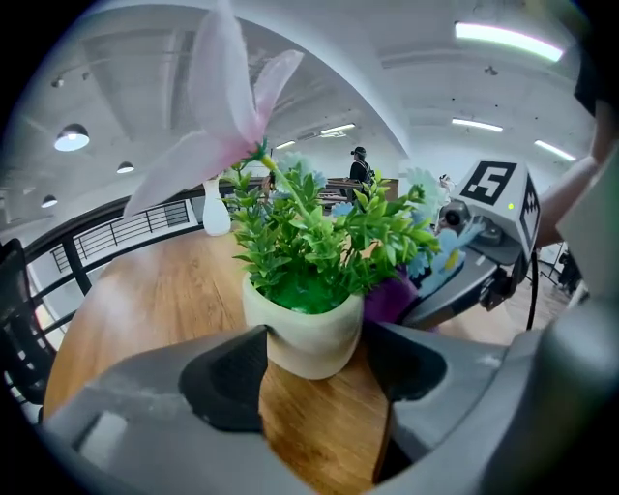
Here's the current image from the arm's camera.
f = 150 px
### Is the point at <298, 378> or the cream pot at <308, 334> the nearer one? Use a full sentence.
Of the point at <298, 378> and the cream pot at <308, 334>, the camera is closer to the cream pot at <308, 334>.

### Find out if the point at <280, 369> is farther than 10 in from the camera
no

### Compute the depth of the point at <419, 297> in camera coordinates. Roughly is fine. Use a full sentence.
The camera sees the point at <419, 297> at a depth of 0.11 m.

